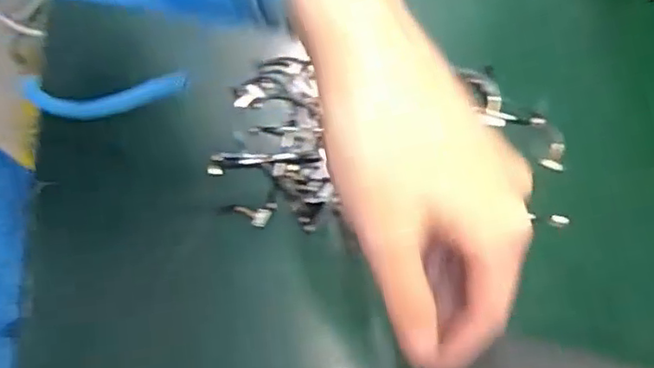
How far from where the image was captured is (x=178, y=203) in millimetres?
381

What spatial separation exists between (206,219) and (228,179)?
2.8cm

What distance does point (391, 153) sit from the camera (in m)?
0.196

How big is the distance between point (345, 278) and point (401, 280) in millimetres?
171

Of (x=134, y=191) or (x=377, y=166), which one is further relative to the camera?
(x=134, y=191)

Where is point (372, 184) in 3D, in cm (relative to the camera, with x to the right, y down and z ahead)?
(1.4, 0.0, 20.1)

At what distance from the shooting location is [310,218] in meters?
0.375

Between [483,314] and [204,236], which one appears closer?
[483,314]

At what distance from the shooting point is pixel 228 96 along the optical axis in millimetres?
401

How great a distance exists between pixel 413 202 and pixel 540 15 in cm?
28.9

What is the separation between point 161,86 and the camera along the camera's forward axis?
13.99 inches

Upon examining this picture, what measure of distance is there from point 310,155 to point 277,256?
6.5 centimetres

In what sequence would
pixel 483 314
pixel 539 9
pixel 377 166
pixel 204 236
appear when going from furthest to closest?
pixel 539 9 → pixel 204 236 → pixel 483 314 → pixel 377 166

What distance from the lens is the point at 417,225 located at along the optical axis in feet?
0.666

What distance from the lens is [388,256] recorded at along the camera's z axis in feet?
0.682

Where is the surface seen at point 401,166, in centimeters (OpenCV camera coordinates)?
(2.3, -0.6, 19.7)

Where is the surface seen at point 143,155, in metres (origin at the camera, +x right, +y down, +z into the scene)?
(-0.114, -0.017, 0.387)

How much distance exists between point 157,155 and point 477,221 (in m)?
0.241

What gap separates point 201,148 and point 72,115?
0.261ft

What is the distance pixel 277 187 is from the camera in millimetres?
382

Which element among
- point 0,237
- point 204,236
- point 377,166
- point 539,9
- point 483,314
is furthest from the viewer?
point 539,9

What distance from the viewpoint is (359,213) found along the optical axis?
0.673ft
